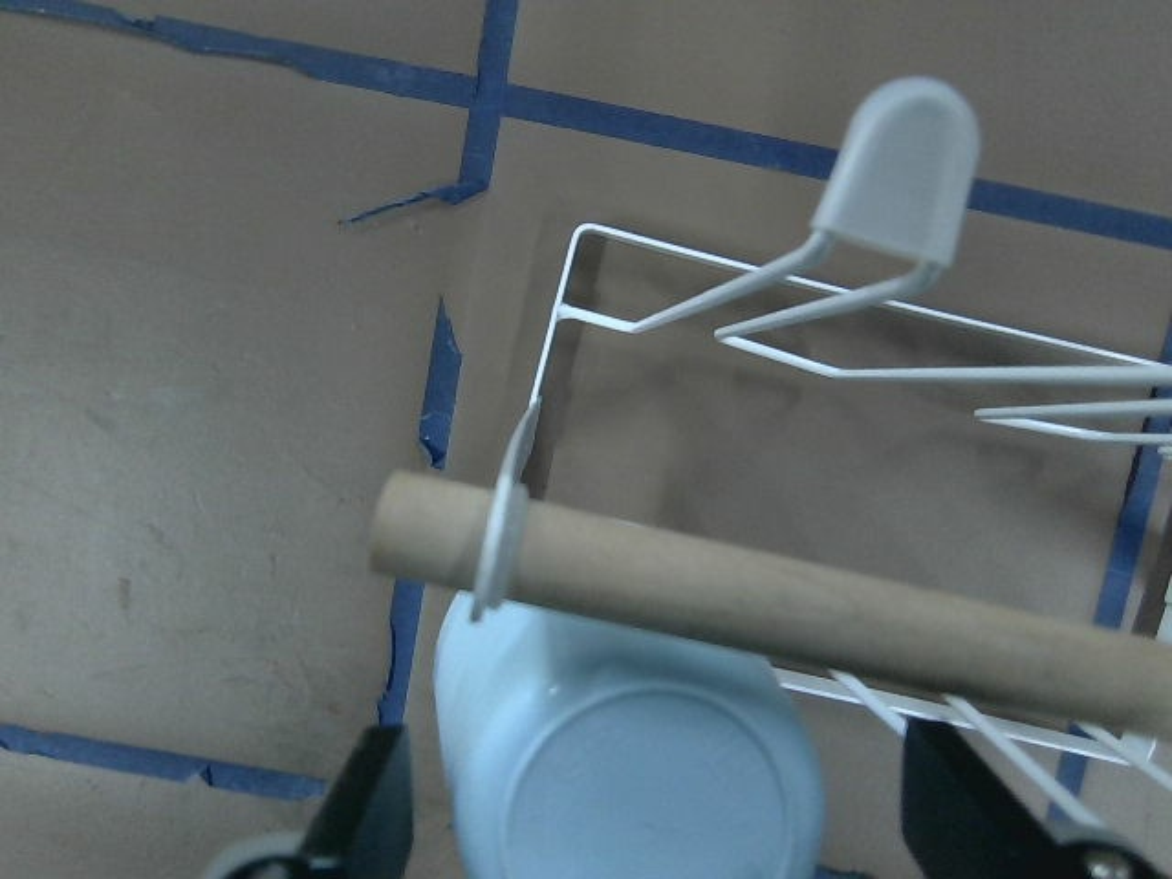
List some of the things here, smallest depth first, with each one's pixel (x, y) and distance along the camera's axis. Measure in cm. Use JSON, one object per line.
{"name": "wooden dowel", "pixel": [429, 530], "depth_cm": 10.6}
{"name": "blue tape", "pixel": [378, 74], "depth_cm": 26.7}
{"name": "blue tape", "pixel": [524, 103], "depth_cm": 26.9}
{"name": "blue tape", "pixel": [486, 110], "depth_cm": 26.9}
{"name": "blue tape", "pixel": [987, 196], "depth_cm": 27.4}
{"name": "blue tape", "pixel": [438, 407], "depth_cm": 27.9}
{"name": "blue tape", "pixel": [1130, 530], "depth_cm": 28.7}
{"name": "blue tape", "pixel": [13, 738], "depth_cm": 28.9}
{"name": "white wire rack", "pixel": [1008, 737], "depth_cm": 29.3}

